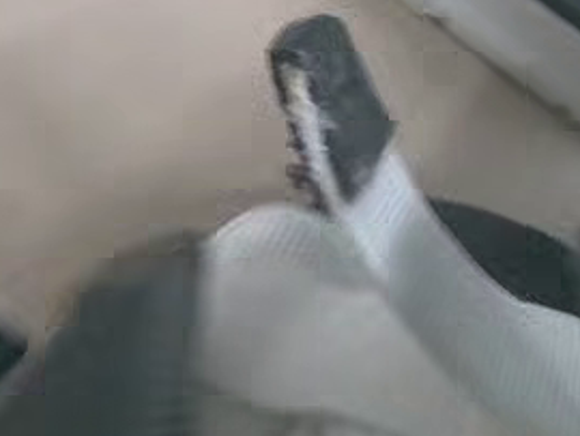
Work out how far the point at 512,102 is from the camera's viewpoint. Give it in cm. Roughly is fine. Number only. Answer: 23
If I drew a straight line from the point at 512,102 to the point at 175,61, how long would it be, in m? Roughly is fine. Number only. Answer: 0.11
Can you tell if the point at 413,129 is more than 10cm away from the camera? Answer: Yes.
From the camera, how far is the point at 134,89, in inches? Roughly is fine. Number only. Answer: 6
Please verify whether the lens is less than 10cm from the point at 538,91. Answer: No.
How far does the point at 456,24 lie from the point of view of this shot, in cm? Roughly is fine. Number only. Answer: 23
